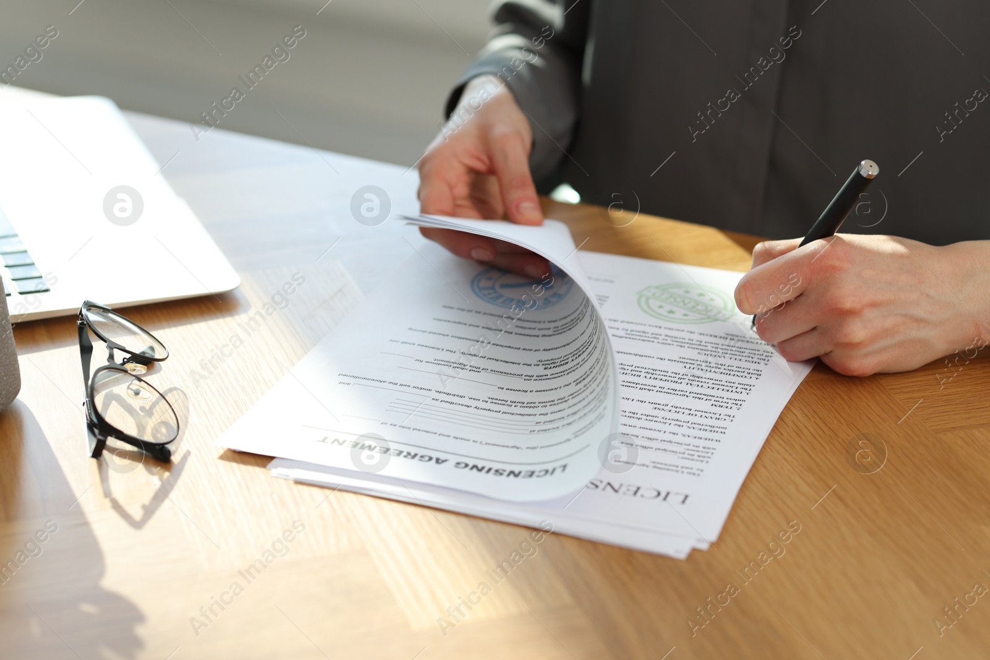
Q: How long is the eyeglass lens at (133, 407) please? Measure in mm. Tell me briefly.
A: 53 mm, roughly.
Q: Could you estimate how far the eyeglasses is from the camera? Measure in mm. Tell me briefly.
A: Estimated at 560 mm.
